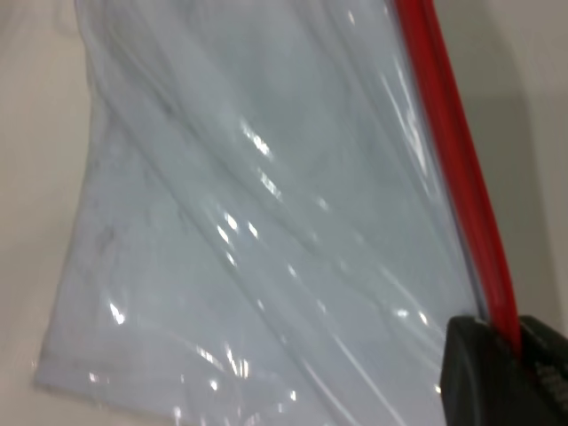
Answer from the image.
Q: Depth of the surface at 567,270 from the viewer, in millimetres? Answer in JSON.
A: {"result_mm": 156}
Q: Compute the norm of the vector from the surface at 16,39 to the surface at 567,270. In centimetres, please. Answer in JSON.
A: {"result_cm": 34.5}
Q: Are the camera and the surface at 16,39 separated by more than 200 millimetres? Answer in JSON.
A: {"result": true}
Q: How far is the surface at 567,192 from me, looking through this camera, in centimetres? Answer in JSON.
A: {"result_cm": 16.2}
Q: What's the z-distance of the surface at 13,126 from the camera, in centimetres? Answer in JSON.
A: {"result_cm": 32.5}
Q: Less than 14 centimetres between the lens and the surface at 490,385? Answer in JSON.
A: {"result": true}
